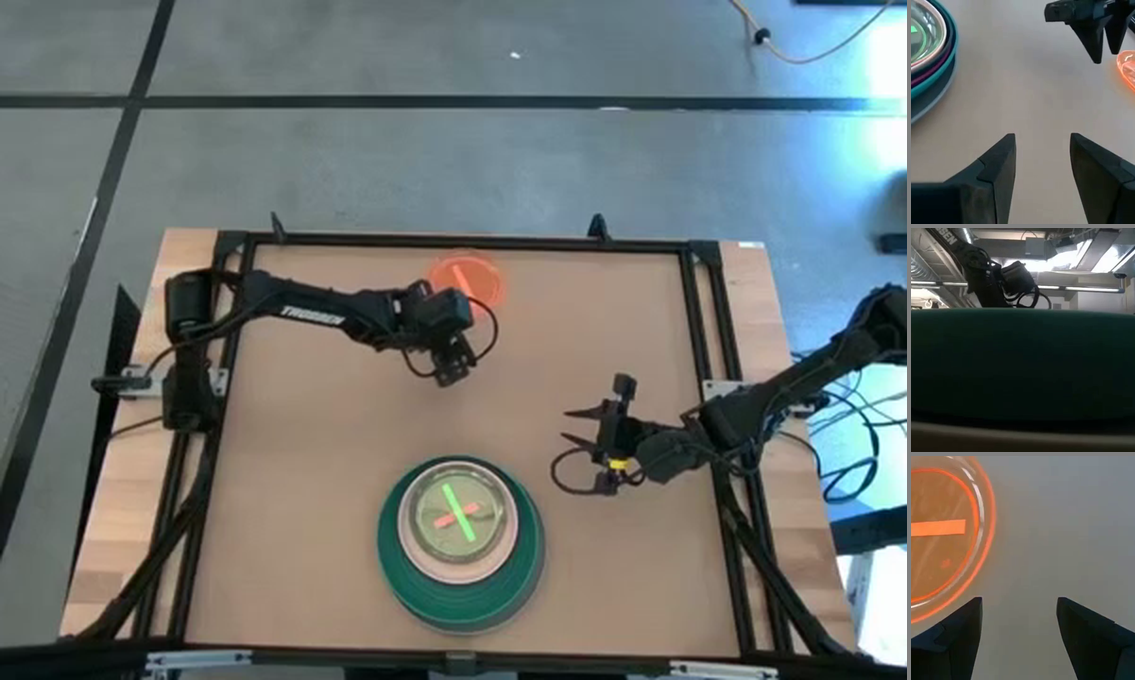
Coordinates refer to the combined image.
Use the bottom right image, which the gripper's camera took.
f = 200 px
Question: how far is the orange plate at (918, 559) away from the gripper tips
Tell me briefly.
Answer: From the fingertips, the distance to the orange plate at (918, 559) comes to 0.101 metres.

